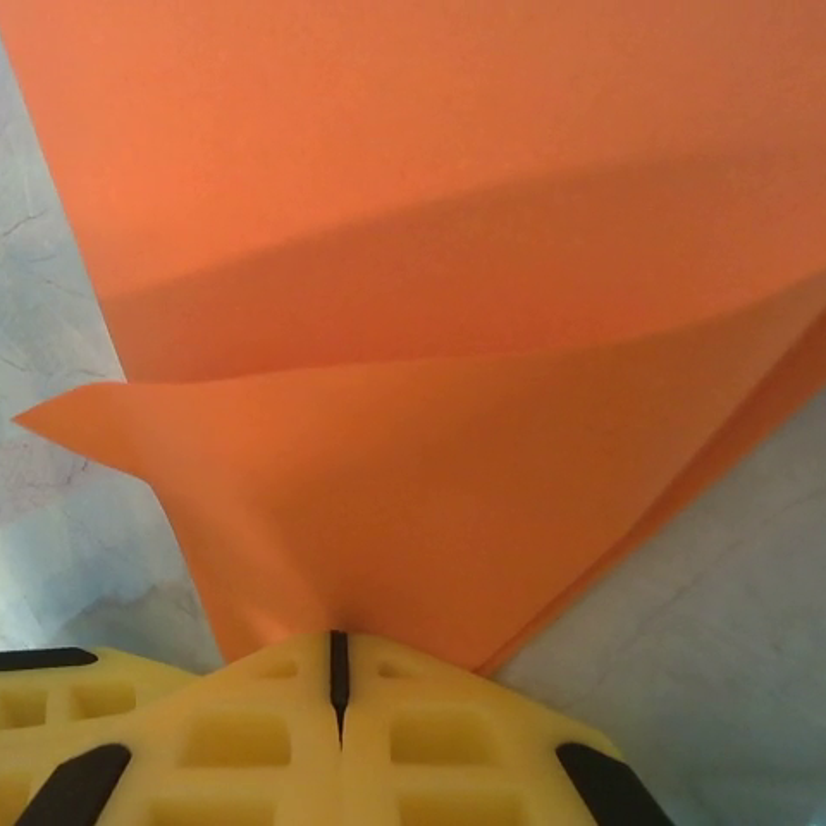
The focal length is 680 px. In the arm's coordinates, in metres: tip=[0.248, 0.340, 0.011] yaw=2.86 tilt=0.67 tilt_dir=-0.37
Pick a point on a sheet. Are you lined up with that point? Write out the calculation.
Sheet: at (477, 345)
Spot straight below the gripper: (352, 660)
Error right in the picture ≈ 0.016 m
Error up in the picture ≈ 0.049 m
Picture right, in the arm's axes = (cos(yaw), sin(yaw)) = (cos(2.86), sin(2.86)) = (-0.961, 0.278)
Picture up, in the arm's axes = (-sin(yaw), cos(yaw)) = (-0.278, -0.961)
Move = error right · picture right + error up · picture up = 0.016 · (-0.961, 0.278) + 0.049 · (-0.278, -0.961) = (-0.029, -0.043) m
Target = tip + move = (0.248, 0.340) + (-0.029, -0.043) = (0.219, 0.297) m
Distance to move = √((-0.029)² + (-0.043)²) = 0.052 m
Lined up (within 0.02 m)? 0.052 ≥ 0.02, so no
